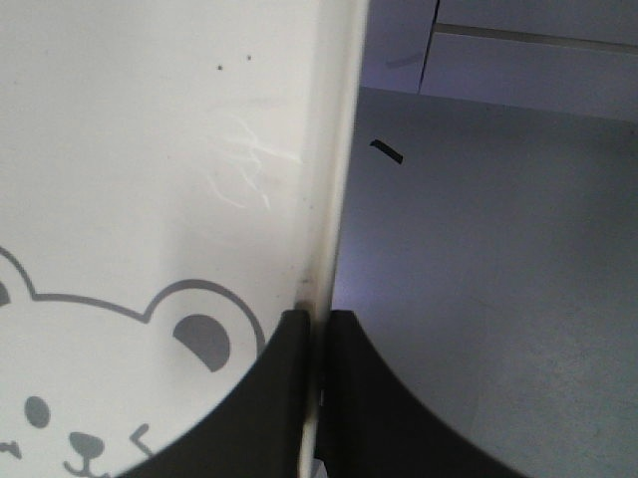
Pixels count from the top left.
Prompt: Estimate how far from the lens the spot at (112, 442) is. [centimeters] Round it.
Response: 15 centimetres

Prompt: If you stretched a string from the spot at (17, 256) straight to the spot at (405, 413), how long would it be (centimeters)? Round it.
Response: 13 centimetres

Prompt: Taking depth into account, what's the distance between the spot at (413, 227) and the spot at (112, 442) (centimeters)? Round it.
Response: 95 centimetres

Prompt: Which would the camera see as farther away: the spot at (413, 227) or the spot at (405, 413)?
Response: the spot at (413, 227)

